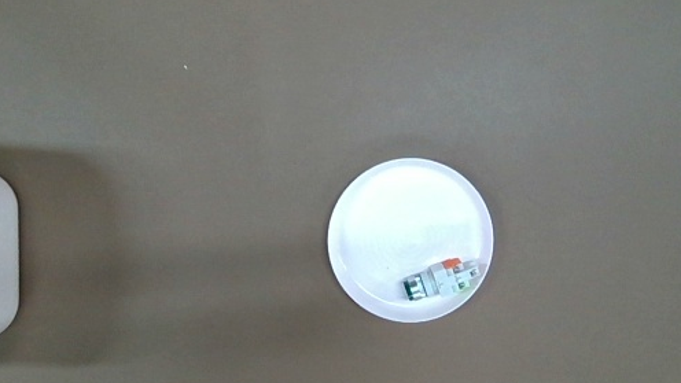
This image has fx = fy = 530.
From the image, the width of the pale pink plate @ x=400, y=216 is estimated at 18.6 centimetres.
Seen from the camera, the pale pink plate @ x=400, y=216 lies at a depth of 60.2 centimetres.
